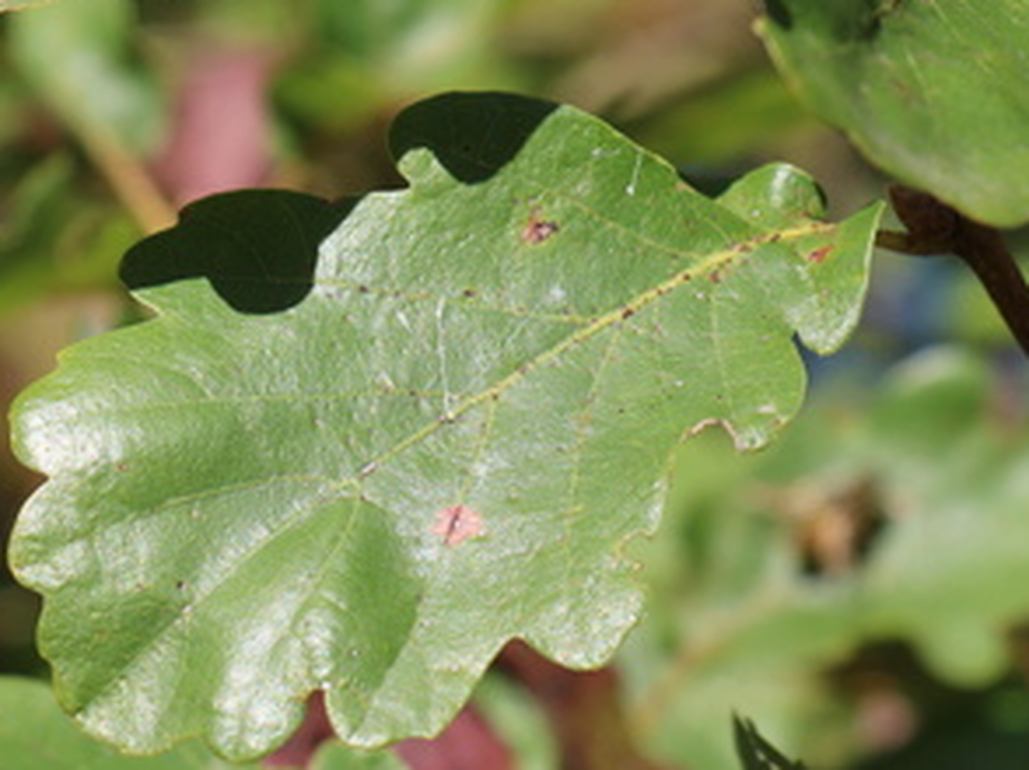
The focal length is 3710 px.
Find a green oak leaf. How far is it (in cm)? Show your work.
Position in the image: (404, 425)
Endpoints: (47, 628), (817, 194)
Size in pixels = √((817 - 47)² + (628 - 194)²) = 884 px
Actual size ≈ 6.6 cm
Distance = focal length · actual size / size in pixels = 3710 · 6.6 / 884 = 27.7 cm
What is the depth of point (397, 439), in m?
0.275
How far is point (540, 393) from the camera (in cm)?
27.6
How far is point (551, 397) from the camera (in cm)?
27.6
